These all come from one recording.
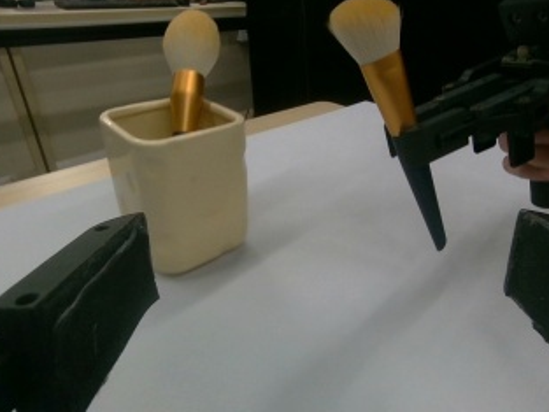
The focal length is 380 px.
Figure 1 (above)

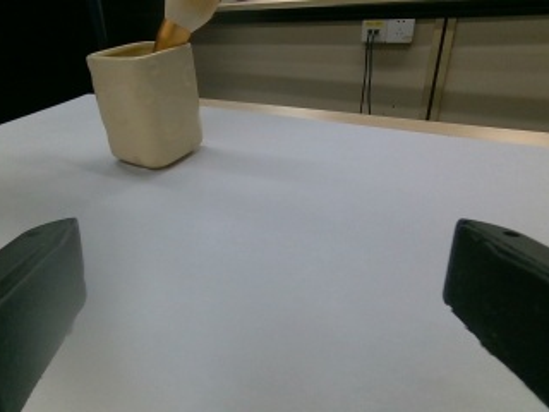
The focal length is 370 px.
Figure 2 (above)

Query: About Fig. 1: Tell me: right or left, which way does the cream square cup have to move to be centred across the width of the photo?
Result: right
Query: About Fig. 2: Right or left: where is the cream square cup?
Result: left
